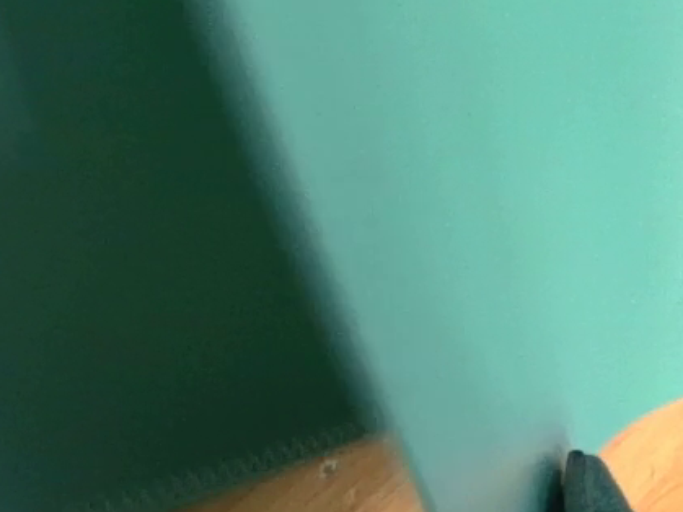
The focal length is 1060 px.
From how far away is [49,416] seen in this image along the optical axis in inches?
4.62

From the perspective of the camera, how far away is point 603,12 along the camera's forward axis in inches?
6.30

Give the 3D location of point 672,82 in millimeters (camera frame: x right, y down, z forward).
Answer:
(54, -28, 168)

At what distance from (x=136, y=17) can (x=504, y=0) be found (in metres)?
0.055

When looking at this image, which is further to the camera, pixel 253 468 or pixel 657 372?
pixel 657 372

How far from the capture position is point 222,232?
0.128m

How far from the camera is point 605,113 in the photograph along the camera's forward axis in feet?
0.539

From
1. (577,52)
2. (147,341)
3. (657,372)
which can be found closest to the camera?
(147,341)

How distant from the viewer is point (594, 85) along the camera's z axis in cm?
16.2

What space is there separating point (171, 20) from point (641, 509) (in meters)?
0.137

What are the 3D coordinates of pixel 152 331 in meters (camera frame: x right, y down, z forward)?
(-0.020, 0.009, 0.124)

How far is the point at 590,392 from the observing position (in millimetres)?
175

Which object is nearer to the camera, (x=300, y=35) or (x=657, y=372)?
(x=300, y=35)

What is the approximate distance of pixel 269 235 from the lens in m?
0.133

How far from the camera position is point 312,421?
140 mm

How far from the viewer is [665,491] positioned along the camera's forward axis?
0.212m

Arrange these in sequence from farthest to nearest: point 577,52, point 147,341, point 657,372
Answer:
point 657,372 → point 577,52 → point 147,341

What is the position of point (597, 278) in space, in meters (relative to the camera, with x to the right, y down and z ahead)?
(0.042, 0.003, 0.170)

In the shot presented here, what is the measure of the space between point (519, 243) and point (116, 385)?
0.214 feet

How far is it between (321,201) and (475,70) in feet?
0.107

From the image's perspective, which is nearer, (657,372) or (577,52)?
(577,52)

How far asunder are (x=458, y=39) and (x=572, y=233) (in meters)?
0.038
